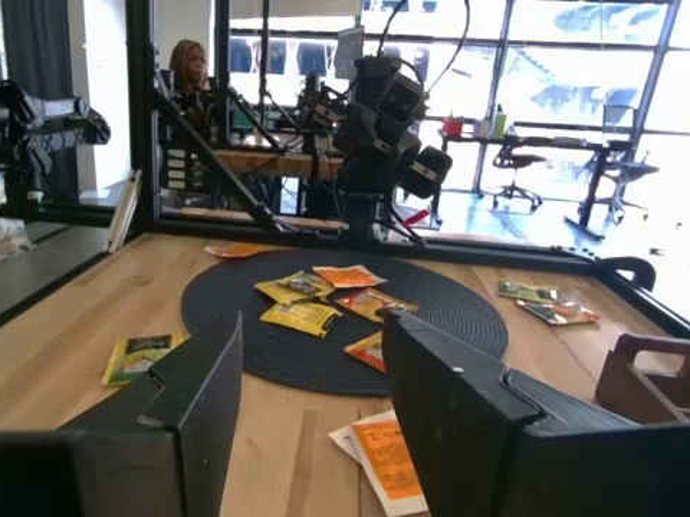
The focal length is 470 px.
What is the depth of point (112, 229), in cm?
71.5
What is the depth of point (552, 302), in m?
0.60
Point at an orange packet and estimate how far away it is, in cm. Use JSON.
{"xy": [345, 277], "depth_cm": 63.4}
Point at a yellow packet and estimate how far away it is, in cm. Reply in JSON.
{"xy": [304, 316], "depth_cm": 52.4}
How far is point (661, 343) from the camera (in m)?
0.39
